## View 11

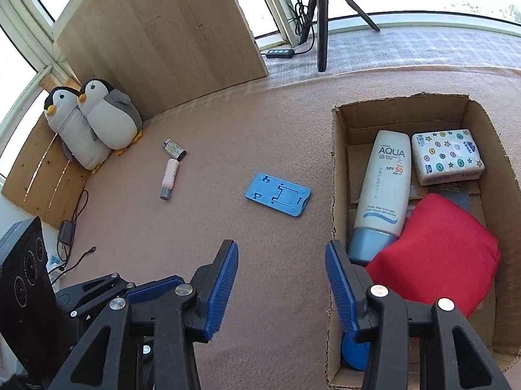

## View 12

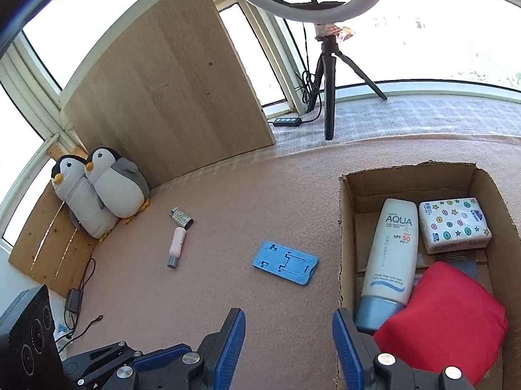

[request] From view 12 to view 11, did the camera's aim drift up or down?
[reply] down
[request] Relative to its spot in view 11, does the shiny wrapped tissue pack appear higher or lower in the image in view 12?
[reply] lower
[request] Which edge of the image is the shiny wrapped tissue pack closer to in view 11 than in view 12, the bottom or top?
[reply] top
